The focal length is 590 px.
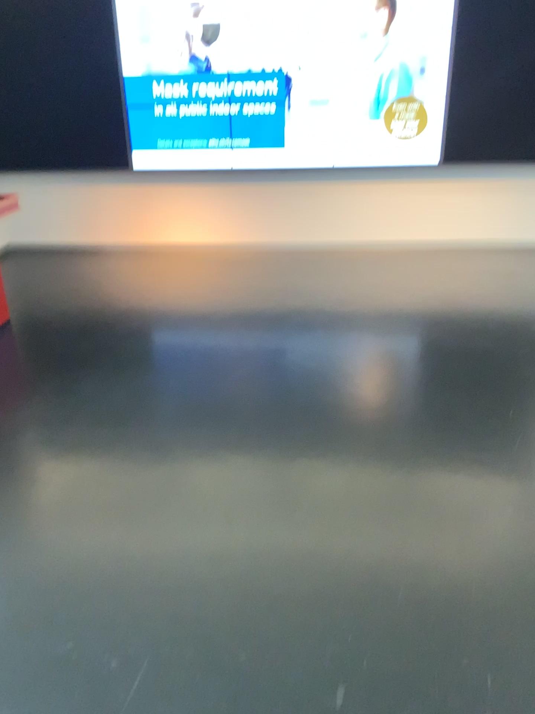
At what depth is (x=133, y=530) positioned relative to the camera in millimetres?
2367

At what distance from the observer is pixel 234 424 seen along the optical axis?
3.10 m

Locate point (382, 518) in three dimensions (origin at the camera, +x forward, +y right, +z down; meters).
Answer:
(2.40, 0.47, 0.69)

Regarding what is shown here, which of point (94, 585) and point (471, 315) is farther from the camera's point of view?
point (471, 315)

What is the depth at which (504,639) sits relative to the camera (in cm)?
188

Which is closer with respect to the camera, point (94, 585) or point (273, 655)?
point (273, 655)

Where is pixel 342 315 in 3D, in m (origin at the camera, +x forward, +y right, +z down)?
(4.62, 0.60, -0.26)

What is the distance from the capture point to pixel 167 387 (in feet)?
11.4

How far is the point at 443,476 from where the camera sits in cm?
266

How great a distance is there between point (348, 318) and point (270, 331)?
69 cm

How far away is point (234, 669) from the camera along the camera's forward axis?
5.91 feet

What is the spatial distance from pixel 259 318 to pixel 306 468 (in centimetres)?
194

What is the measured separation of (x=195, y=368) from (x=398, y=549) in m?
1.84

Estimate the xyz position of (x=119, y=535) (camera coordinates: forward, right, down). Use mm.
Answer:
(2340, -579, 735)

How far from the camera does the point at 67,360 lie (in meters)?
3.83

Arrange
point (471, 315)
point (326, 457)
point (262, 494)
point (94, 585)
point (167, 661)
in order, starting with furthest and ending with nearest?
point (471, 315)
point (326, 457)
point (262, 494)
point (94, 585)
point (167, 661)

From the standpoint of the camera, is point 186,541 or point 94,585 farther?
point 186,541

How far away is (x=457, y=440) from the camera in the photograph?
2926 mm

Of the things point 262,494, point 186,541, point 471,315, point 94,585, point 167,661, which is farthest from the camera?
point 471,315

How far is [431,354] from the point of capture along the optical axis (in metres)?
3.84

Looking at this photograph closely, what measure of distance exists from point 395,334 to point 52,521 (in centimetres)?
262

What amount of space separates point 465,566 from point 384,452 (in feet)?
2.48

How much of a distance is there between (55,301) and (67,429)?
2.10m
